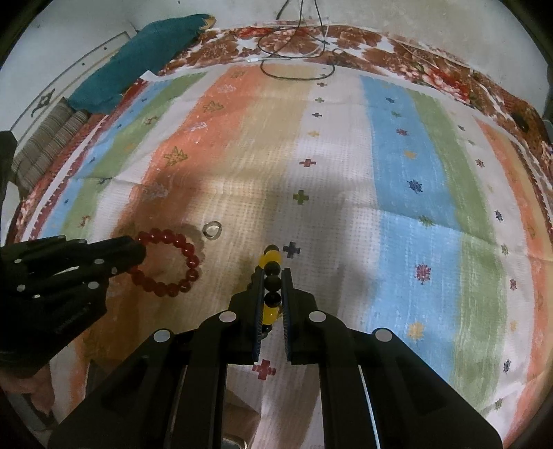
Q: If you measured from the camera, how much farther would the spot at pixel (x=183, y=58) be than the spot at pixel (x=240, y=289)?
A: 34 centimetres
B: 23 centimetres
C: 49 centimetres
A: A
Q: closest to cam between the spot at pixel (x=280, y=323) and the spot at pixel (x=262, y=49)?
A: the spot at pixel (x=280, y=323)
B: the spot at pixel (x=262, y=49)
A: A
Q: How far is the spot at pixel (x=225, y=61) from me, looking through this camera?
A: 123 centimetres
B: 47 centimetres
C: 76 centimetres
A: B
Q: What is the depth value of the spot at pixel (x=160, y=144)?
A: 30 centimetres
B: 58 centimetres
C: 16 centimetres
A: A
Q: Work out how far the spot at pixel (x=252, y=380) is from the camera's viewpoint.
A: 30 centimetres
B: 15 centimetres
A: B
